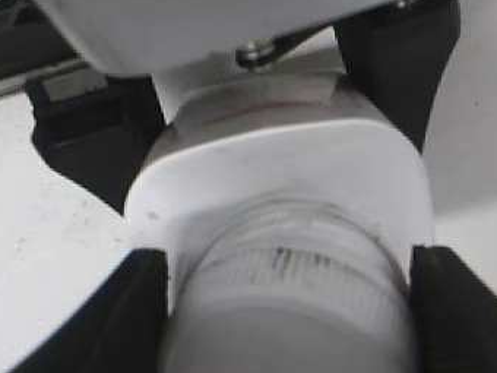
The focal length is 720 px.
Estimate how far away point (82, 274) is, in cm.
23.2
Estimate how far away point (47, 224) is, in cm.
22.8
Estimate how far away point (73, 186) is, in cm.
22.5
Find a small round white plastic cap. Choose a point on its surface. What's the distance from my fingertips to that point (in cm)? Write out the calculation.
Where the fingertips would meet: at (292, 302), depth ≈ 12.1 cm
Small round white plastic cap: at (290, 347), depth ≈ 9.7 cm
Forward = object depth − fingertip depth = 9.7 − 12.1 = -2.4 cm
Right of the fingertips ≈ 0.0 cm
Down from the fingertips ≈ 0.1 cm
Straight-line distance = √(forward² + right² + down²) = √((-2.4)² + 0.0² + 0.1²) = 2.4 cm
